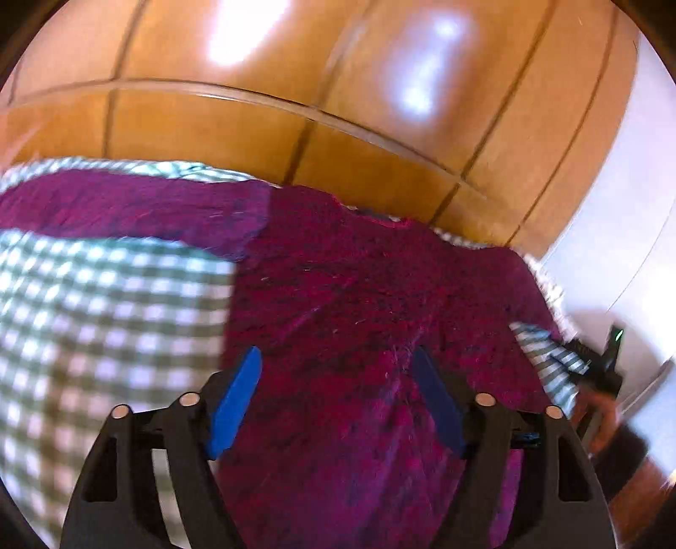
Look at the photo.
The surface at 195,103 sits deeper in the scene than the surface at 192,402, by 9.2 inches.
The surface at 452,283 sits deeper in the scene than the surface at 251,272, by 3.6 inches.
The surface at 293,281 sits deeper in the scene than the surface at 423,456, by 3.4 inches.
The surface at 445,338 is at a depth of 10.2 inches.
